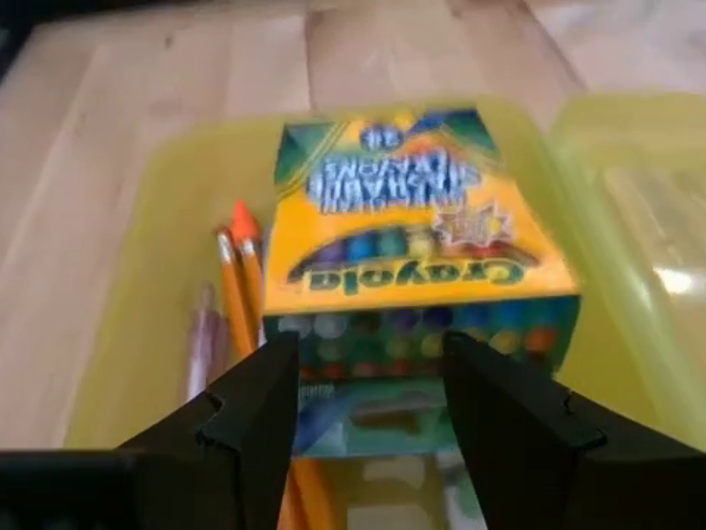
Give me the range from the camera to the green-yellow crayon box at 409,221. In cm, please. Close to 12.5 centimeters.
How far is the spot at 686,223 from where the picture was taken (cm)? Roughly 17.5 centimeters from the viewpoint.
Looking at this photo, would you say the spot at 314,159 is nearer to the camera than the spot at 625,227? Yes.
